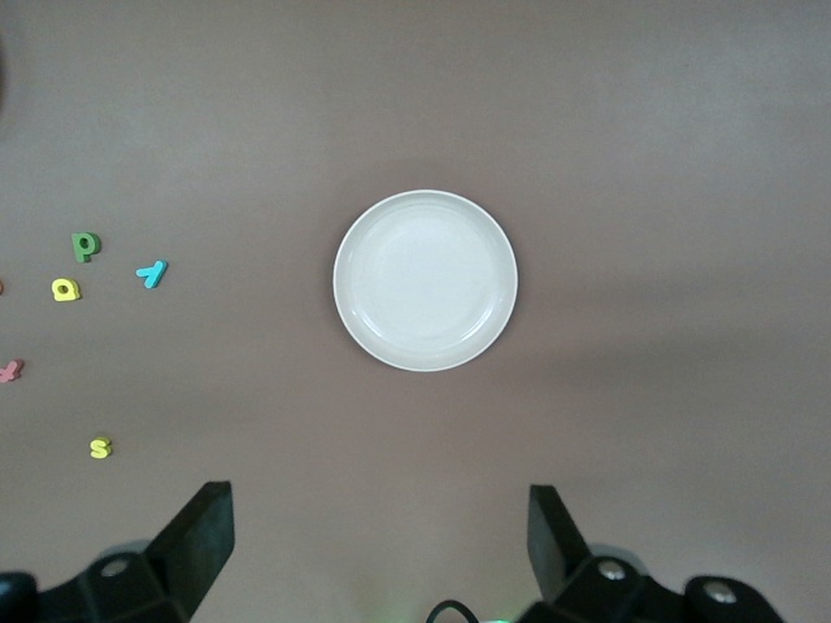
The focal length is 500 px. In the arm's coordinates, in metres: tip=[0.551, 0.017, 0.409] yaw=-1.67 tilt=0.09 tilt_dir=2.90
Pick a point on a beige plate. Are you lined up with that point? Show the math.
Beige plate: pixel (425, 280)
Where the gripper would land: (410, 292)
Offset right in the image ~ 0.017 m
Offset up in the image ~ 0.013 m
Image right, in the arm's axes = (cos(yaw), sin(yaw)) = (cos(-1.67), sin(-1.67)) = (-0.099, -0.995)
Image up, in the arm's axes = (-sin(yaw), cos(yaw)) = (0.995, -0.099)
Move = offset right * image right + offset up * image up = 0.017 * (-0.099, -0.995) + 0.013 * (0.995, -0.099) = (0.011, -0.018) m
Goal = tip + move = (0.551, 0.017) + (0.011, -0.018) = (0.562, -0.001) m
Length of the move = sqrt(0.011**2 + (-0.018)**2) = 0.021 m
Lined up (within 0.02 m)? 0.021 >= 0.02, so no
